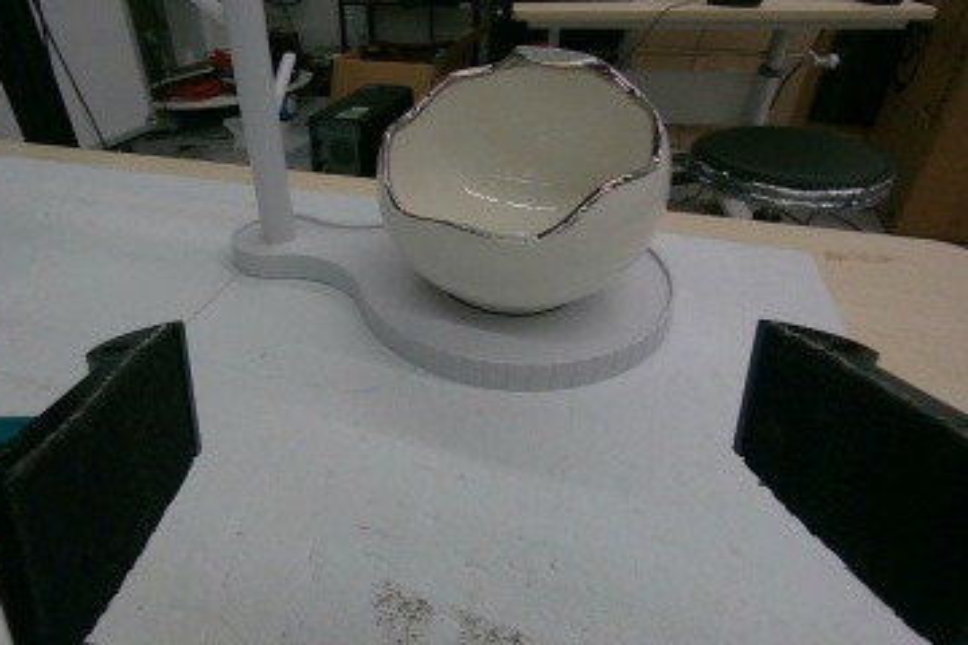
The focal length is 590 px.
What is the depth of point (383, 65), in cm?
239.2
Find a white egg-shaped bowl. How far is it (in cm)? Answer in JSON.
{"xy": [522, 176], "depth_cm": 31.7}
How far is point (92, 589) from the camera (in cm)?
6.7
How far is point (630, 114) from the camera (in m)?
0.265
